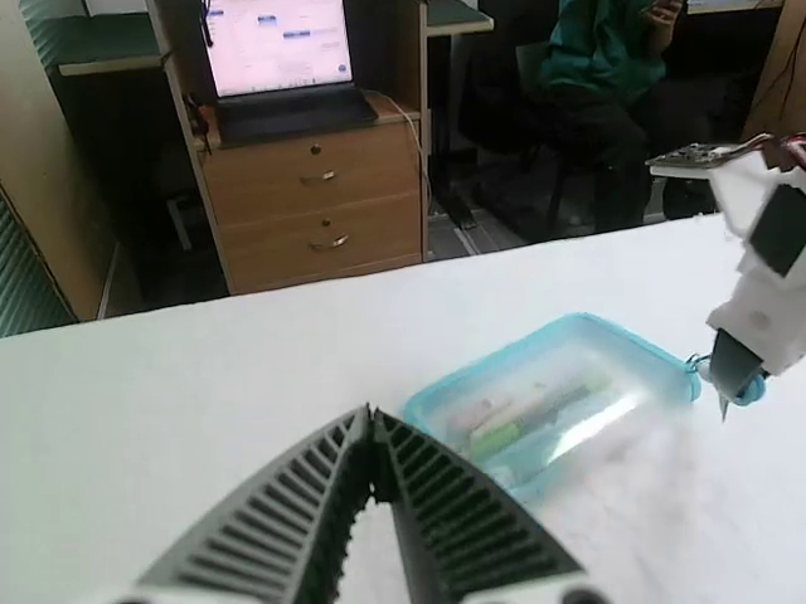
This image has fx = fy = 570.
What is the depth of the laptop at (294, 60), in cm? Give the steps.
Actual size ≈ 36.0 cm
Edge pixels: (213, 73), (349, 53)
Size in pixels = √((349 - 213)² + (73 - 53)²) = 137 px
Depth = focal length · actual size / size in pixels = 570 · 36.0 / 137 = 149.8 cm
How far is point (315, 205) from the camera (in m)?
1.484
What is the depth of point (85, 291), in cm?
139.4
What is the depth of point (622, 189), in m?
1.840
